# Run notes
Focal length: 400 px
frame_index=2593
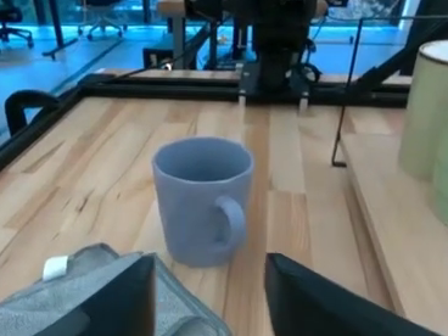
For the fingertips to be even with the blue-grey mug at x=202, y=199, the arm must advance 0.205 metres.
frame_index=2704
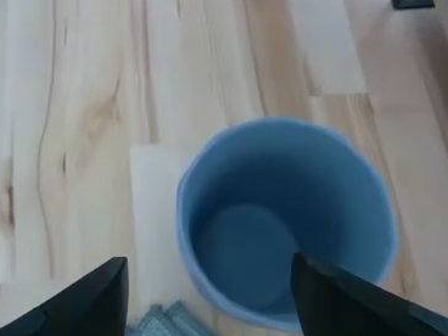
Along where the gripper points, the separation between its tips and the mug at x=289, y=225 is 0.132 metres.
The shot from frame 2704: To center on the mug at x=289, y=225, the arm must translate right.
